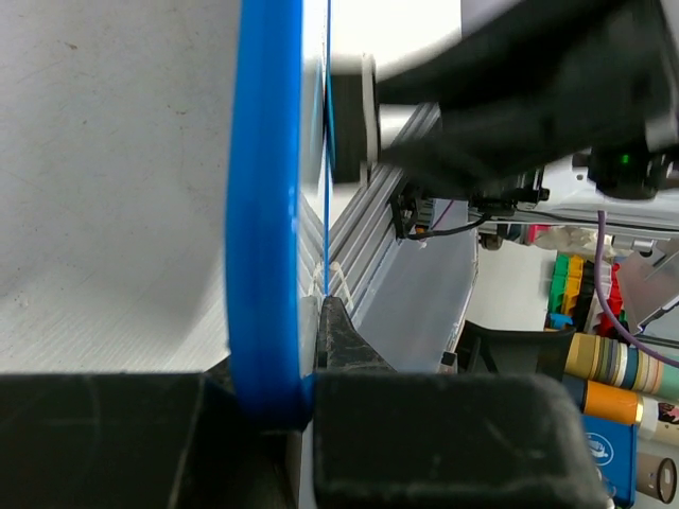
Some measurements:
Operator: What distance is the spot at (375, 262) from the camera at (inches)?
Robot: Maybe 18.9 in.
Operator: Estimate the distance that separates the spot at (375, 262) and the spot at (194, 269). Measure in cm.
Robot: I get 27.1 cm.
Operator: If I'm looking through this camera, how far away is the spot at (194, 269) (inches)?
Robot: 9.5 in from the camera.
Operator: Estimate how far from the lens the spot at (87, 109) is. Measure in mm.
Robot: Roughly 174 mm.
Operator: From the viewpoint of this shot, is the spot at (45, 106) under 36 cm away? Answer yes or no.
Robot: yes
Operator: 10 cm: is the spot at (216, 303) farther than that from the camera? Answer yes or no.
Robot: yes
